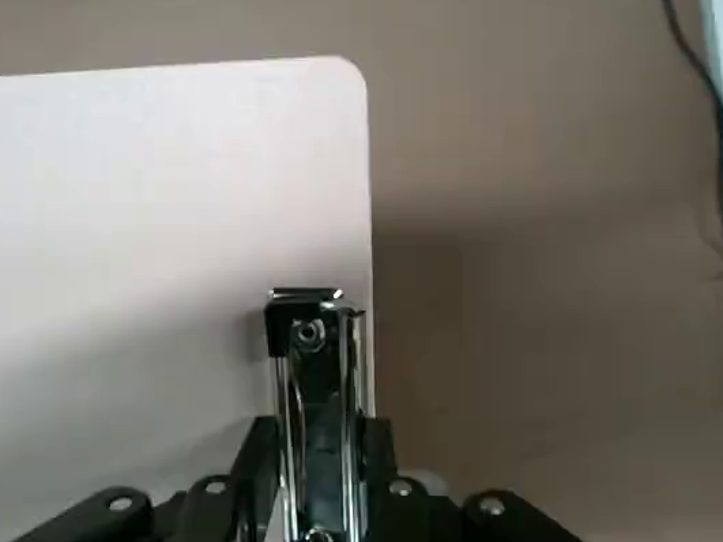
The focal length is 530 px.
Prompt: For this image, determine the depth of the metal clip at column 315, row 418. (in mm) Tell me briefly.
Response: Roughly 150 mm from the viewpoint.

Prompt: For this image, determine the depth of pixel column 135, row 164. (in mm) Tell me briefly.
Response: Roughly 175 mm from the viewpoint.

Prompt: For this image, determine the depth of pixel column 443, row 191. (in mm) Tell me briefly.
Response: Roughly 485 mm from the viewpoint.

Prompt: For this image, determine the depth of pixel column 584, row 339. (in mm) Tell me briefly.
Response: Roughly 503 mm from the viewpoint.

